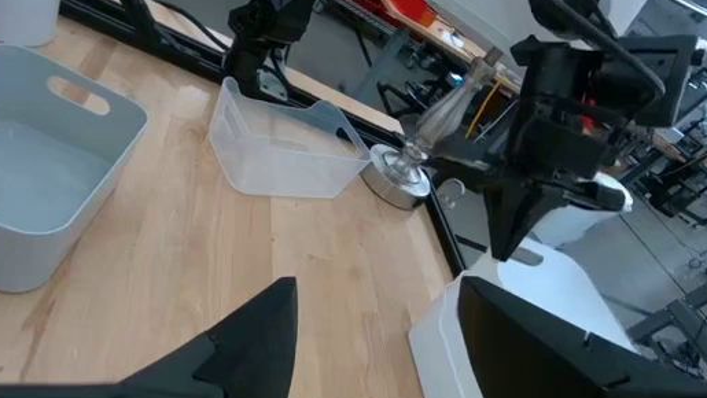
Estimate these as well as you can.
Distance, pixel (396,221) to pixel (645,332)? Give it in centimetres. Number only.
232.1
Estimate the true distance between pixel (490,25) and pixel (330,220). Give it in centimetres. Number only.
30.6
Is the gap between the camera and pixel (223,198) smaller than 90cm?
yep
Given 500cm, is pixel (645,332) nearer the camera than that?
yep
Which is at less depth: pixel (396,221) or pixel (671,293)?
pixel (396,221)
Relative to the camera, is pixel (386,360) nearer than pixel (330,220)?
yep
